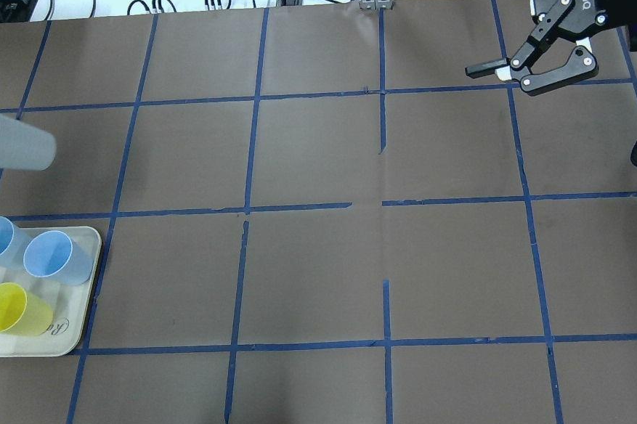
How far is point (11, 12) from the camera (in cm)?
122.4
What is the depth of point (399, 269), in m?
0.832
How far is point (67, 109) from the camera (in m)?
1.007
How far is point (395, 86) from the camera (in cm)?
98.7
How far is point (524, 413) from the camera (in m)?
0.738
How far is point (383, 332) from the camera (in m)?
0.792
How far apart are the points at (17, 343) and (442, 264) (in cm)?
69.5
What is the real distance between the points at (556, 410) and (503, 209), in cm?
32.3
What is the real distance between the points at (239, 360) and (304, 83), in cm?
53.3
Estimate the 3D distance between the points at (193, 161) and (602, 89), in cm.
77.5
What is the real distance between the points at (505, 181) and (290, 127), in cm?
40.8
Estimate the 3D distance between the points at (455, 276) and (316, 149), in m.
0.345
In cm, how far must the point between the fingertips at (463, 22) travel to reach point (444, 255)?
45.7
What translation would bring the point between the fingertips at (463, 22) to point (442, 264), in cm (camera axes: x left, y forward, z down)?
-3.4, 38.4, 25.5
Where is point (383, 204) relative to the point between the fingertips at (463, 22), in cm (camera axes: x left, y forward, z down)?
6.2, 43.3, 15.5
